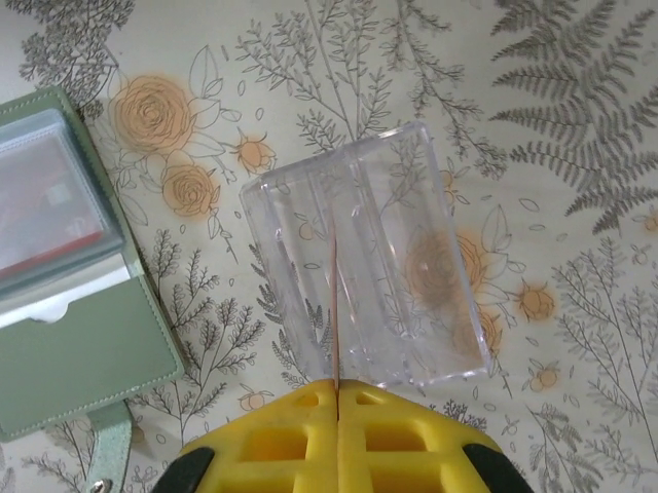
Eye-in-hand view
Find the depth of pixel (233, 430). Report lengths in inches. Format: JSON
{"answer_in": 2.7}
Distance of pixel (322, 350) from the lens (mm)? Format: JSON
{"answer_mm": 221}
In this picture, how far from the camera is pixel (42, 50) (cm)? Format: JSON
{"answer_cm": 19.8}
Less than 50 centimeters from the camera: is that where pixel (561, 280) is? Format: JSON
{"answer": true}
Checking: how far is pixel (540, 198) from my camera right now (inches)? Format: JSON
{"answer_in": 8.6}
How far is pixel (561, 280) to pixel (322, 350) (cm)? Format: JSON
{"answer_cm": 14.0}
